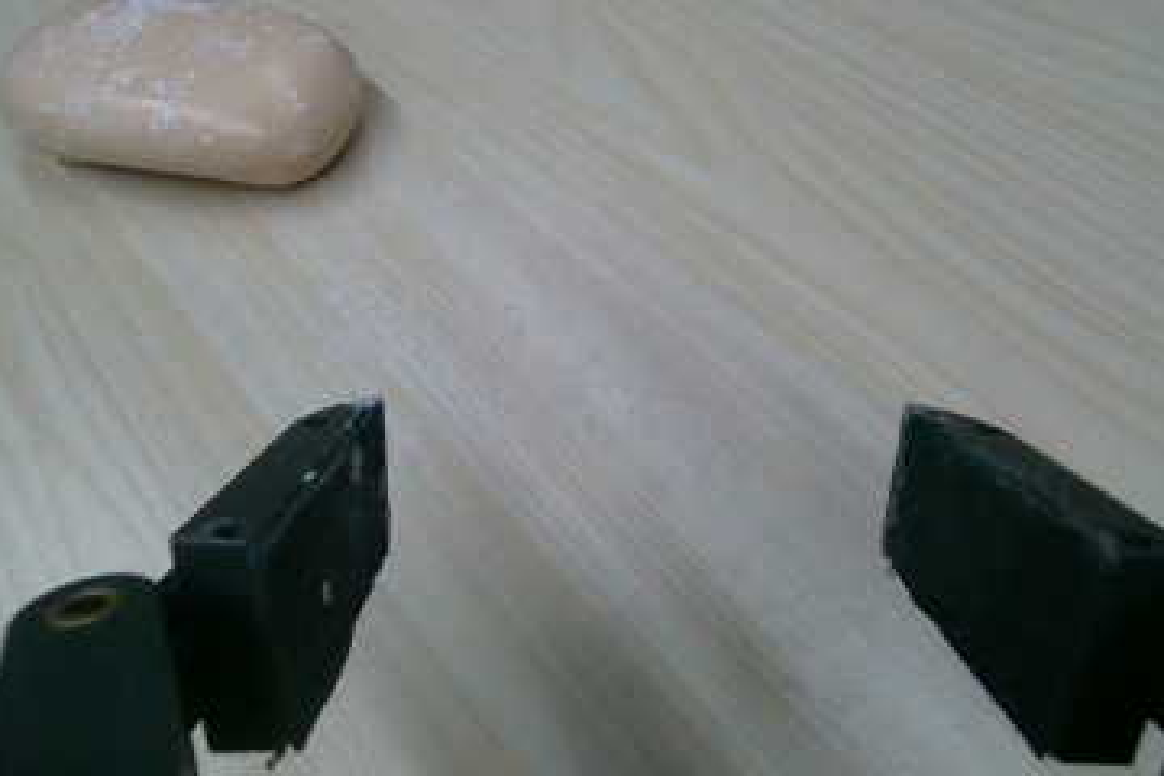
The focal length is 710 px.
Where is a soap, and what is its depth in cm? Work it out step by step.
Position in the image: (185, 88)
Edges: (9, 60), (358, 108)
Apparent size = √((358 - 9)² + (108 - 60)²) = 352 px
Actual size ≈ 8.6 cm
Distance from the camera = focal length · actual size / apparent size = 710 · 8.6 / 352 = 17.3 cm
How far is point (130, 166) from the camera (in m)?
0.180
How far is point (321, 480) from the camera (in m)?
0.073
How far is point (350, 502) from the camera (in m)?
0.081
